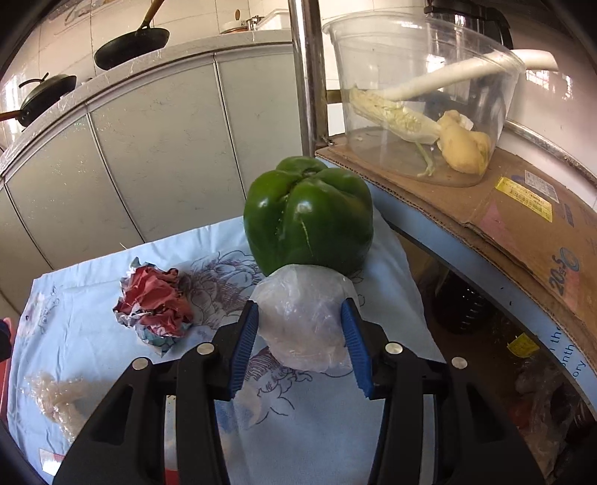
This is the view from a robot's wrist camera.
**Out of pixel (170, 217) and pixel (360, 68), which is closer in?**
Pixel (360, 68).

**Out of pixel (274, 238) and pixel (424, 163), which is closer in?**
Pixel (274, 238).

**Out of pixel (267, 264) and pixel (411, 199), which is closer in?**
Pixel (267, 264).

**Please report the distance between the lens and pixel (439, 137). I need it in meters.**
~0.218 m.

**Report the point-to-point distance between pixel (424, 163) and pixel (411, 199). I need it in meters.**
~0.062 m.

